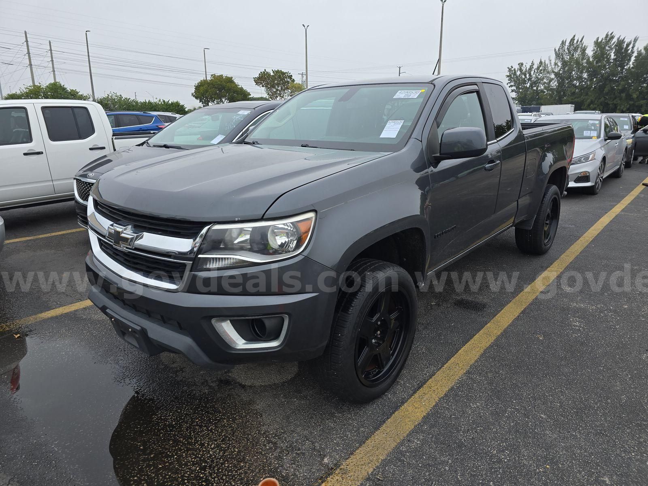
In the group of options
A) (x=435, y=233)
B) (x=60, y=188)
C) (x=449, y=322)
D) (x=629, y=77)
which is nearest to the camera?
(x=435, y=233)

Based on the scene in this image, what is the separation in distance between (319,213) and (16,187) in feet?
19.2

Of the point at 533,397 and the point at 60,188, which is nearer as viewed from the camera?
the point at 533,397

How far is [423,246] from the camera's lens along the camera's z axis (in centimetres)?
279

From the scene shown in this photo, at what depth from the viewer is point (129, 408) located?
2.54 m

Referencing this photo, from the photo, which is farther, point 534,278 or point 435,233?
point 534,278

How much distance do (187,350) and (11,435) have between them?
1.14 metres

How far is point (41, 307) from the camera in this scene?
385 centimetres

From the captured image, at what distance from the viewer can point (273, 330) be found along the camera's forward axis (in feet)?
6.70

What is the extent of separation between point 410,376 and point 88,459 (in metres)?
1.81

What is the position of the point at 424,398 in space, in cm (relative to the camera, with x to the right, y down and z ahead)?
(58, 90, 263)

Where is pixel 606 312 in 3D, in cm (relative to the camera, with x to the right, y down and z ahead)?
(233, 57, 374)

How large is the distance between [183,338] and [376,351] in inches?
41.8

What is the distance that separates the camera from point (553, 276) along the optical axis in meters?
4.54

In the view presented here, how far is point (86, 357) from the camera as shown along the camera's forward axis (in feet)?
10.0

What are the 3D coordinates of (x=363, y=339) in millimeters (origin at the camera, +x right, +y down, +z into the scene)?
(218, 529, 2480)

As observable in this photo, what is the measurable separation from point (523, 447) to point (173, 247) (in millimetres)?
1938

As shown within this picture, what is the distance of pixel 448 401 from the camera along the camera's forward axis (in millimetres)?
2607

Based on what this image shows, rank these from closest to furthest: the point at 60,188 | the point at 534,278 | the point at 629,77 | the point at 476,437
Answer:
the point at 476,437 < the point at 534,278 < the point at 60,188 < the point at 629,77

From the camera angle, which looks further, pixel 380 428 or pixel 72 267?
pixel 72 267

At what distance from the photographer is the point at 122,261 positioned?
7.64 feet

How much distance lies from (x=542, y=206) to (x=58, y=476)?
456 cm

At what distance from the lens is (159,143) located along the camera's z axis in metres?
6.04
